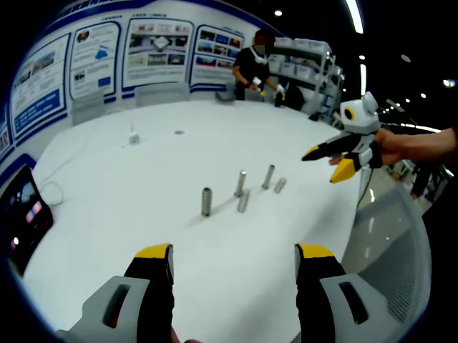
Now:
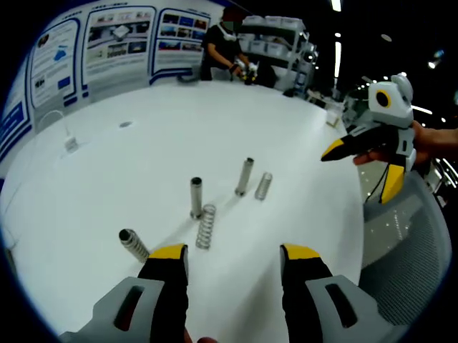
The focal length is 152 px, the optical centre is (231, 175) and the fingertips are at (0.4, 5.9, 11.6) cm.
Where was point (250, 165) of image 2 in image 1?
[272, 169]
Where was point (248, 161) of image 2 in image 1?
[271, 167]
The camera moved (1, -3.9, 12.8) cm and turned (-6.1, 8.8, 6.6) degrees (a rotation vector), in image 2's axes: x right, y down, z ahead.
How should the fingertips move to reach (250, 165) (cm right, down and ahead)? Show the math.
In image 1: (272, 169)
Lens distortion: small
Corrected for the turn = (272, 169) rotated by (6.1, -8.8, -6.6) degrees = (246, 150)
Shift in y = 150 − 165 = -15 px
Pixels from centre = 150 − 175 = -25 px
Depth = (focal length × move down − pixels from centre × move ahead) / shift = (152 × (-3.9) − (-25) × 12.8) / (-15) = (-592.8 − (-320)) / (-15) = -272.8 / (-15) = 18.2 cm
Right of the camera = (x − centre x) × depth / focal length = (250 − 231) × 18.2 / 152 = 2.3 cm
Down from the camera = (y − centre y) × depth / focal length = (165 − 175) × 18.2 / 152 = -1.2 cm
From the fingertips = (right, down, depth) − fingertips = (2.3, -1.2, 18.2) − (0.4, 5.9, 11.6) = (1.9, -7.1, 6.6) cm
Would the fingertips close on that exact spot? no
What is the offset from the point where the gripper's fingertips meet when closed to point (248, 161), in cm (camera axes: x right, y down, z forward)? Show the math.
In image 1: (271, 167)
Lens distortion: small
Corrected for the turn = (271, 167) rotated by (6.1, -8.8, -6.6) degrees = (245, 148)
Shift in y = 148 − 161 = -13 px
Pixels from centre = 148 − 175 = -27 px
Depth = (focal length × move down − pixels from centre × move ahead) / shift = (152 × (-3.9) − (-27) × 12.8) / (-13) = (-592.8 − (-345.6)) / (-13) = -247.2 / (-13) = 19.0 cm
Right of the camera = (x − centre x) × depth / focal length = (248 − 231) × 19.0 / 152 = 2.1 cm
Down from the camera = (y − centre y) × depth / focal length = (161 − 175) × 19.0 / 152 = -1.8 cm
From the fingertips = (right, down, depth) − fingertips = (2.1, -1.8, 19.0) − (0.4, 5.9, 11.6) = (1.7, -7.7, 7.4) cm
Would the fingertips close on that exact spot? no
